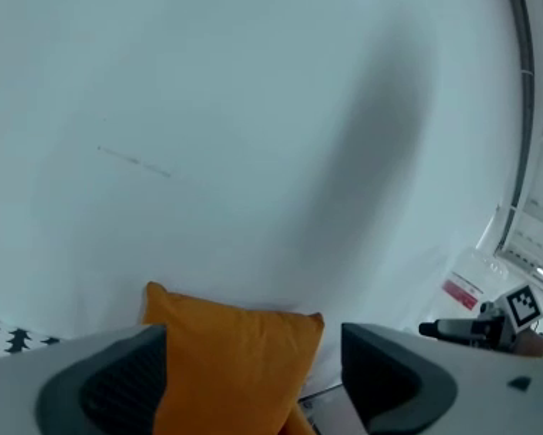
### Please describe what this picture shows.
The picture shows an orange pillow against a pale surface, seen between two dark gripper fingers, with a device bearing a black-and-white square marker at the right.

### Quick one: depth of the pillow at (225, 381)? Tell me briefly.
The pillow at (225, 381) lies at roughly 29.6 cm from the camera.

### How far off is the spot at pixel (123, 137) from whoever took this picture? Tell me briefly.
The z-distance from the camera to the spot at pixel (123, 137) is 21.6 cm.

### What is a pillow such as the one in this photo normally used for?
It is normally used to support or cushion a person's head or body.

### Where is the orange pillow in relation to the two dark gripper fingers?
Between the two fingers

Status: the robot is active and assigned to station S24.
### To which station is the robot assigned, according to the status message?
The robot is assigned to station S24.

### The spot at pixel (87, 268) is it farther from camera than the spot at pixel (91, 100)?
Yep.

